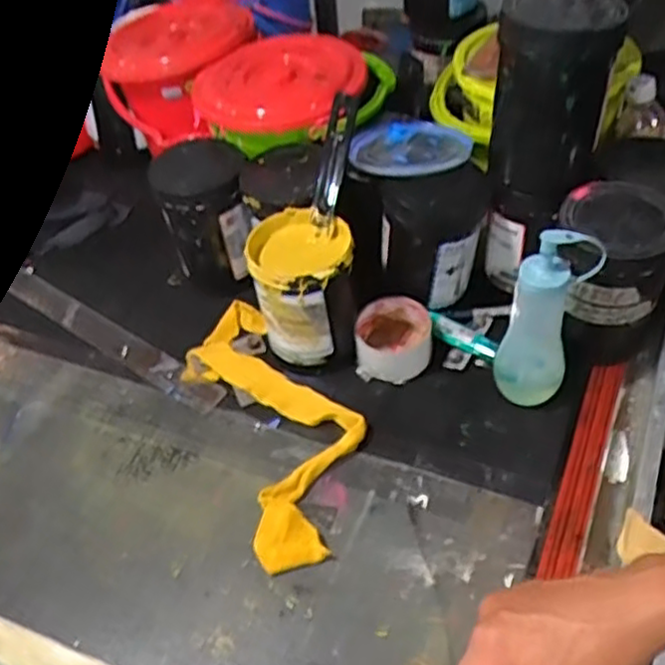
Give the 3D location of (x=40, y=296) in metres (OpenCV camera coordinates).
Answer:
(-0.365, -0.045, 0.887)

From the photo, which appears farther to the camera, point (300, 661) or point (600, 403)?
point (600, 403)

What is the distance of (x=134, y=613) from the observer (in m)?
0.614

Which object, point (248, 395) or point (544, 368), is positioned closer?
point (544, 368)

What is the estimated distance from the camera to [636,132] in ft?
2.548

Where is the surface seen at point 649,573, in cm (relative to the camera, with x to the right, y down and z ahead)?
(16.8, 12.8, 37.6)

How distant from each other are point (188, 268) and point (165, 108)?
0.212 m

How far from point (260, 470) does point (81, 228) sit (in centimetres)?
45.9

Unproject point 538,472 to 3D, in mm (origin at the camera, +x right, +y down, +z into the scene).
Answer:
(199, 135, 687)

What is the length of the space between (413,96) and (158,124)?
0.336 m

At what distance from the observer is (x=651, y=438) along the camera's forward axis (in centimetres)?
66.0

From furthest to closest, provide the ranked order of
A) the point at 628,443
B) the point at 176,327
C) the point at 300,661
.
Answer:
the point at 176,327, the point at 628,443, the point at 300,661

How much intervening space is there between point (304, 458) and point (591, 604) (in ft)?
1.214

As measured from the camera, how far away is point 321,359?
755 millimetres

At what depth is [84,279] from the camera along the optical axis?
902 mm

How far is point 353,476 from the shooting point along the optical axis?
68.6cm

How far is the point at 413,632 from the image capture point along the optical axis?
58.6cm

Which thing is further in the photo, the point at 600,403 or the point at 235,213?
the point at 600,403

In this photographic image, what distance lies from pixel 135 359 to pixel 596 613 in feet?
1.878

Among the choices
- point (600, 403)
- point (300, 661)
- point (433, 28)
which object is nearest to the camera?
point (300, 661)

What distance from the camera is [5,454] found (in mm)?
739

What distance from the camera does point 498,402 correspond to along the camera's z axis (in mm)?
733

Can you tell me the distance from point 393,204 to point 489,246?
13.9 centimetres
